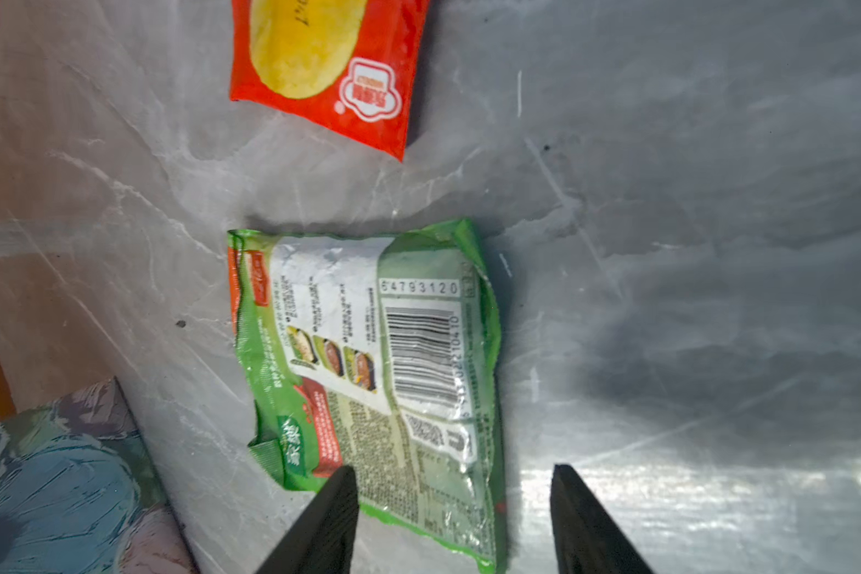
Q1. To aim straight at the green packet at x=368, y=332, how far up or down in the end effector's frame should the gripper travel?
A1. 0.4 in up.

Q2. 3.1 in forward along the gripper axis — would that still leave it short of the green packet at x=368, y=332?
A2. Nope.

Q3. In the wrist camera, up or down from the end effector centerline, how far is the small red snack packet at x=328, y=12?
A3. 4.2 in up.

Q4. how far forward must the claw go to be level with the small red snack packet at x=328, y=12
A4. ~3.1 in.

Q5. From the jaws, how far left or right is the green packet at x=368, y=332?
A5. 1.3 in left.

